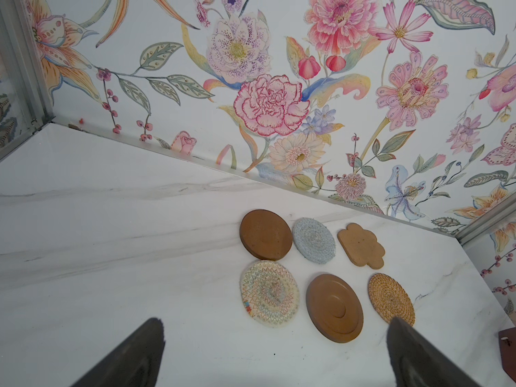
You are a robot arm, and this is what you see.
<question>What's the plain dark brown disc coaster located at (266, 235)'s width? [metres] Return JSON.</question>
<answer>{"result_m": 0.106}</answer>
<question>The grey coaster located at (311, 235) less wide than 0.2 m? Return JSON.</question>
<answer>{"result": true}</answer>
<question>Length of the straight line joining the tan flower-shaped coaster located at (362, 248) and the plain dark brown disc coaster located at (266, 235)? [metres] Return JSON.</question>
<answer>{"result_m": 0.238}</answer>
<question>What is the distance between the camera and the tan flower-shaped coaster located at (362, 248)? [metres] Return JSON.</question>
<answer>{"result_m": 0.534}</answer>
